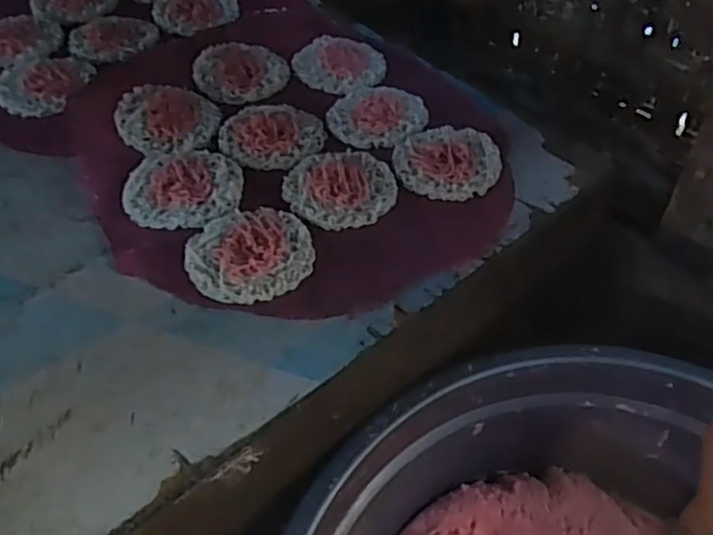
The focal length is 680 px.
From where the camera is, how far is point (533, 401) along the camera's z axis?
49.9 cm

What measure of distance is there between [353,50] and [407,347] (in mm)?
311

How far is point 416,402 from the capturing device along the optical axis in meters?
0.451

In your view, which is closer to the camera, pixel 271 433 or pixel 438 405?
pixel 271 433

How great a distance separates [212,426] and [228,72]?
1.082 ft

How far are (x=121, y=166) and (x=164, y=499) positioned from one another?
260mm

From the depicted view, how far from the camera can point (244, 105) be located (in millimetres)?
556

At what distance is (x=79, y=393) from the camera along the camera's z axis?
389 millimetres

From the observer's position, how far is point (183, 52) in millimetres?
589

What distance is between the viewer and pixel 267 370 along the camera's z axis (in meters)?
0.397

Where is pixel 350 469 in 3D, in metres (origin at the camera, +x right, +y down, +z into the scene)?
(-0.003, 0.124, 0.423)

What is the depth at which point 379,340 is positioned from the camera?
409mm

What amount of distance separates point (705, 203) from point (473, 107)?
20.8cm

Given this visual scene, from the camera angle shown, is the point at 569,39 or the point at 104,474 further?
the point at 569,39

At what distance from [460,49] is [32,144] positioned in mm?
507

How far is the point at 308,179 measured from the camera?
49.4cm

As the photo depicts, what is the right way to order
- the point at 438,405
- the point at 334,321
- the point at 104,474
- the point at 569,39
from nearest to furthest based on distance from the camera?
the point at 104,474 → the point at 334,321 → the point at 438,405 → the point at 569,39

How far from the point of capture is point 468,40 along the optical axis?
81.8 centimetres

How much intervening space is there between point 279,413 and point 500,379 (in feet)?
0.597

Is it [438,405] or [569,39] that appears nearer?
[438,405]

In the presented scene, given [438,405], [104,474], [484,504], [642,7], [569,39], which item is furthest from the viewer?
[569,39]

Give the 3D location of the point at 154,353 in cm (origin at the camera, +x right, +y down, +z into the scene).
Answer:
(-11.7, 5.0, 40.7)

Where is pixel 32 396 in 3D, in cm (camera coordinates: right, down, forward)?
(-17.6, 7.0, 38.8)
